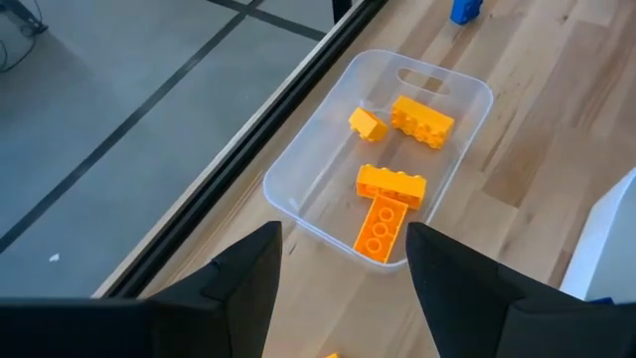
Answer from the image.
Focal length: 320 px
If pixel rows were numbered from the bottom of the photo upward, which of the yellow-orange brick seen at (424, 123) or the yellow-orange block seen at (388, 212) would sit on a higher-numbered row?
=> the yellow-orange brick
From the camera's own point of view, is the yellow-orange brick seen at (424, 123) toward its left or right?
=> right
